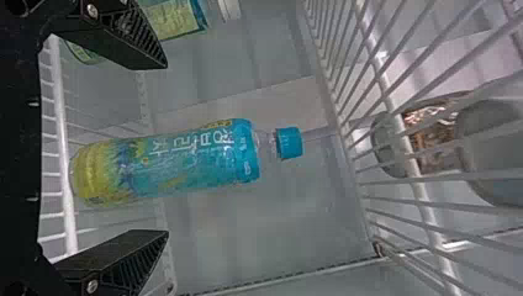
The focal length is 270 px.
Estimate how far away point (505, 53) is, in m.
0.384
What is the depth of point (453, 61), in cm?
39.0
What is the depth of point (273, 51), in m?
0.429
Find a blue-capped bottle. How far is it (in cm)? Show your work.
Pixel: (126, 169)
Opposite edges: (70, 180), (301, 140)
Apparent size = √((301 − 70)² + (180 − 140)²) = 234 px
Real size ≈ 20.5 cm
Distance = focal length × real size ÷ apparent size = 270 × 20.5 ÷ 234 = 23.7 cm
